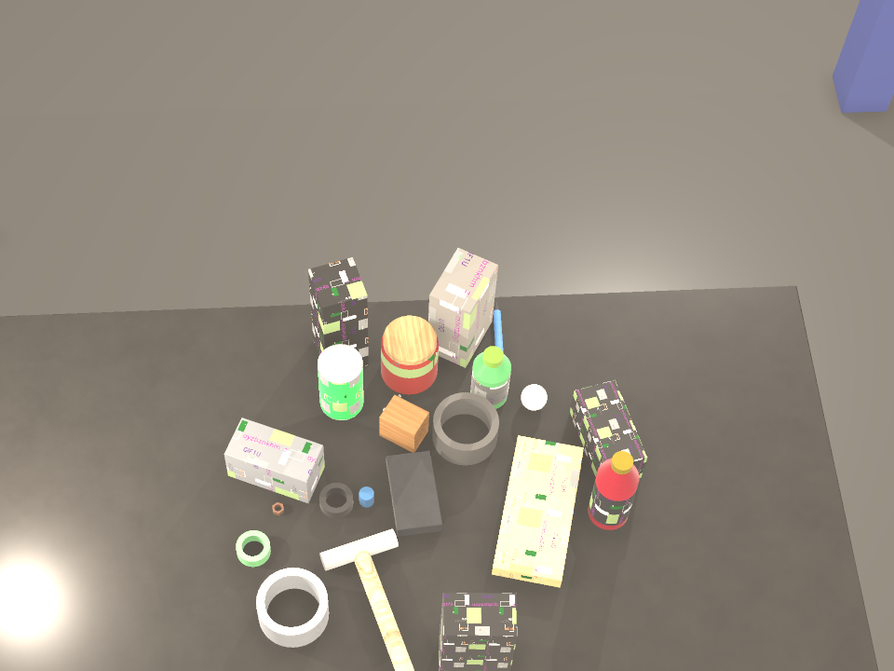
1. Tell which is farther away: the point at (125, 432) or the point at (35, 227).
From the camera's viewpoint, the farther of the point at (125, 432) and the point at (35, 227) is the point at (35, 227).
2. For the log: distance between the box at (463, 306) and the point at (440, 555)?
The real-world distance between the box at (463, 306) and the point at (440, 555) is approximately 0.36 metres.
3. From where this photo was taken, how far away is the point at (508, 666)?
The distance between the lens and the point at (508, 666) is 2.18 metres.
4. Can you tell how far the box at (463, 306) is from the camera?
The range from the camera to the box at (463, 306) is 2.34 metres.
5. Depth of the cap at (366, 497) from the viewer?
The scene depth at the cap at (366, 497) is 2.33 metres.
